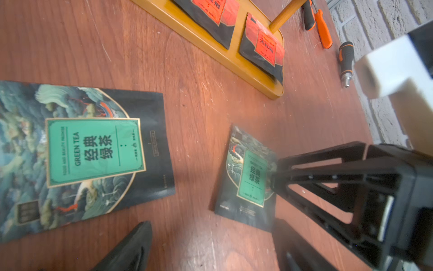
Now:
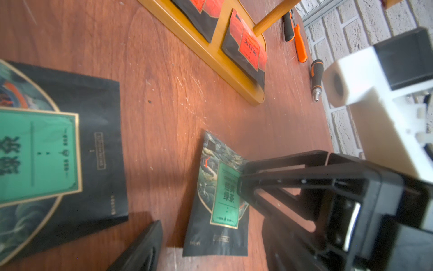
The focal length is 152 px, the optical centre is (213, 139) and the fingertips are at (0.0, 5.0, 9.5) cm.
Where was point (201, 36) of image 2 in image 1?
[220, 45]
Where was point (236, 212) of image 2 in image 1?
[262, 193]
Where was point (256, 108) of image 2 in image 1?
[276, 101]
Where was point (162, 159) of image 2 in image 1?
[196, 149]
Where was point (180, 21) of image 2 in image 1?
[203, 36]
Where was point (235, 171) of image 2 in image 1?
[262, 159]
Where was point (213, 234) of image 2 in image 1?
[240, 205]
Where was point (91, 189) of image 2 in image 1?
[151, 169]
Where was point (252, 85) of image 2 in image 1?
[271, 80]
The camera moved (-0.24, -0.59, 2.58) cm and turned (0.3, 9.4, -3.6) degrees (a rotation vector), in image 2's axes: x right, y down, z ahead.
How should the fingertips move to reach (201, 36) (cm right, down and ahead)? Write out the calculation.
Same point in image 1: (220, 45)
Lens distortion: small
Corrected for the turn = (220, 45) rotated by (-0.3, -9.4, 3.6) degrees = (201, 46)
Shift in y = 46 - 36 = 10 px
Pixels from centre = 46 - 139 = -93 px
Depth = (focal length * move down - pixels from centre * move ahead) / shift = (152 * (-0.59) - (-93) * 2.58) / 10 = (-89.68 - (-239.94)) / 10 = 150.26 / 10 = 15.0 cm
Right of the camera ~ -1.2 cm
Down from the camera ~ -9.6 cm
From the fingertips = (right, down, depth) - fingertips = (-1.2, -9.6, 15.0) - (0.0, 5.0, 9.5) = (-1.2, -14.6, 5.5) cm
Between the fingers? no
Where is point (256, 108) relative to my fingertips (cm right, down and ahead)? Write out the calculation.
Same point in image 1: (276, 101)
Lens distortion: small
Corrected for the turn = (276, 101) rotated by (-0.3, -9.4, 3.6) degrees = (250, 107)
Shift in x = 250 - 256 = -6 px, too small to triangulate
Depth ~ 21.9 cm
Right of the camera ~ 6.3 cm
Down from the camera ~ -4.1 cm
From the fingertips = (right, down, depth) - fingertips = (6.3, -4.1, 21.9) - (0.0, 5.0, 9.5) = (6.3, -9.1, 12.4) cm
Between the fingers? no
